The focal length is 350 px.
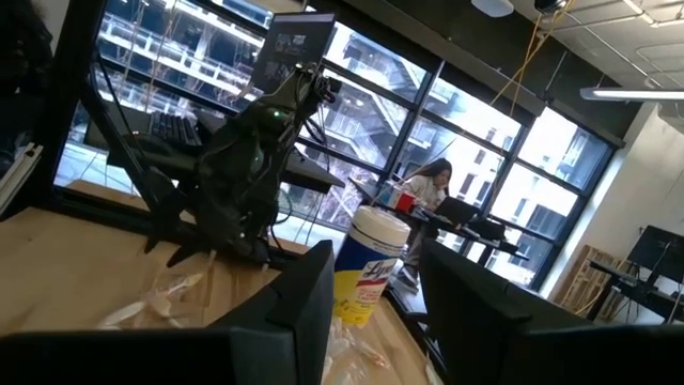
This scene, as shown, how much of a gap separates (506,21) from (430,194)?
2.153 m

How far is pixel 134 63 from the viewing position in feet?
10.140

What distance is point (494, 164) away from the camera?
4.362 m

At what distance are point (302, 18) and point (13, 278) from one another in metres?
1.127

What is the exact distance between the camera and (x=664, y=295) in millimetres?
2729

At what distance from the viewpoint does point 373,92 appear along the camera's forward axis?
3.707 m

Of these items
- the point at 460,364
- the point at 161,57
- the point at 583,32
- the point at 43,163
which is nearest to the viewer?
the point at 460,364

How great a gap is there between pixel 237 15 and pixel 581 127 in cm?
436.8

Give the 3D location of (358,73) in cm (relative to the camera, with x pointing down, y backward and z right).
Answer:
(-124.7, -361.7, 10.1)

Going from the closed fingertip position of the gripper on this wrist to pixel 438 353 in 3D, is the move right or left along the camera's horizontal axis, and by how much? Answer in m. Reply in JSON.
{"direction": "right", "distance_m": 0.158}

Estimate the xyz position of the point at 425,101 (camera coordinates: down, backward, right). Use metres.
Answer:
(-1.027, -3.886, 0.867)

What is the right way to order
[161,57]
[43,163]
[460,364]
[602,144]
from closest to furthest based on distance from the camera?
[460,364] < [43,163] < [161,57] < [602,144]

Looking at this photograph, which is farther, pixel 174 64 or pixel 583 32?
pixel 583 32

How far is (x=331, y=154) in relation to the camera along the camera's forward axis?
3756mm

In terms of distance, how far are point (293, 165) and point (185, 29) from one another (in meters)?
2.694

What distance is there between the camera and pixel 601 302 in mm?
3280

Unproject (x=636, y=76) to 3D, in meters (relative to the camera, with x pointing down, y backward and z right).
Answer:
(-1.335, -3.938, 3.312)

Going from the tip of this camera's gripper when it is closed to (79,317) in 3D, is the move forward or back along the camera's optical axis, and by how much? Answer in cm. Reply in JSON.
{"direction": "forward", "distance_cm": 29.8}

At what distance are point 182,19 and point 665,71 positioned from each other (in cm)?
490.7

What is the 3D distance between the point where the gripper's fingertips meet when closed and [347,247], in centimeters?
51.5

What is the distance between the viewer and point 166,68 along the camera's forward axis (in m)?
3.175

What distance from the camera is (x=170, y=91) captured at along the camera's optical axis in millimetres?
3233

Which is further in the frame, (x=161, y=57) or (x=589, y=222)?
(x=589, y=222)

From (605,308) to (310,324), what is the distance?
4.328 metres

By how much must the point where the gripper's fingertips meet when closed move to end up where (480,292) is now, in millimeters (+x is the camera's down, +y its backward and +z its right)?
(2, 39, 16)

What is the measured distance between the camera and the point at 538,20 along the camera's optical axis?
3.742 meters

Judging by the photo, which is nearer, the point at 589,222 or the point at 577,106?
the point at 577,106
